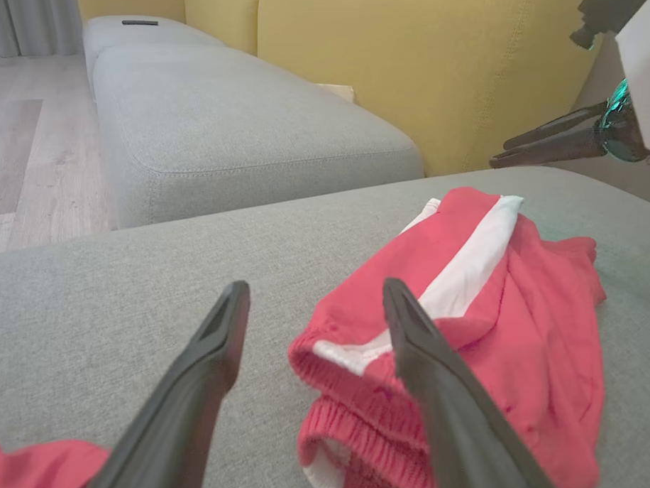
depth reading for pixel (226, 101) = 66.4cm
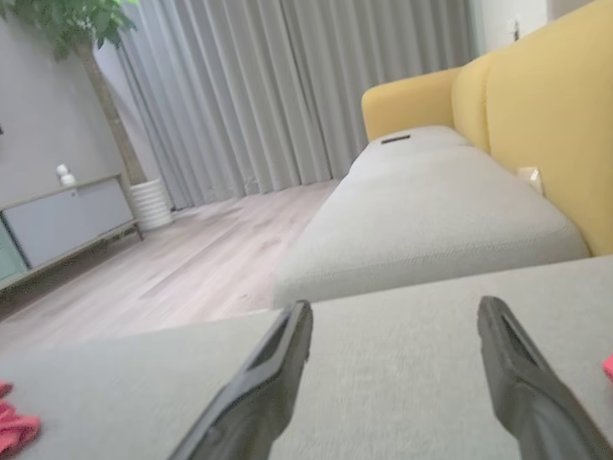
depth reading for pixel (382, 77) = 367.6cm
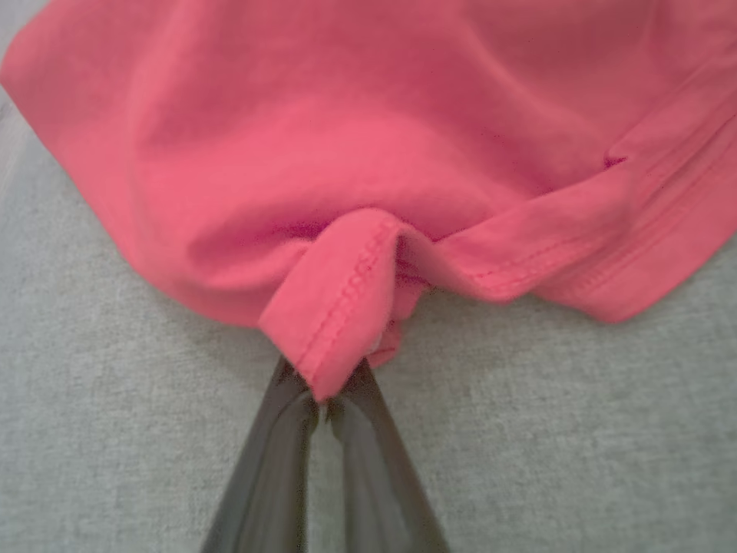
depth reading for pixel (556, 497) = 8.9cm
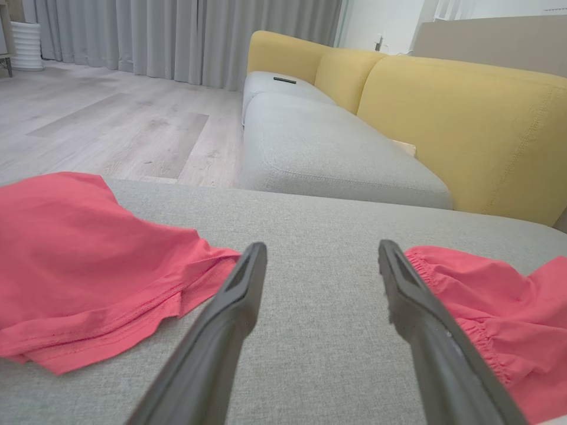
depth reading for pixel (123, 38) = 327.5cm
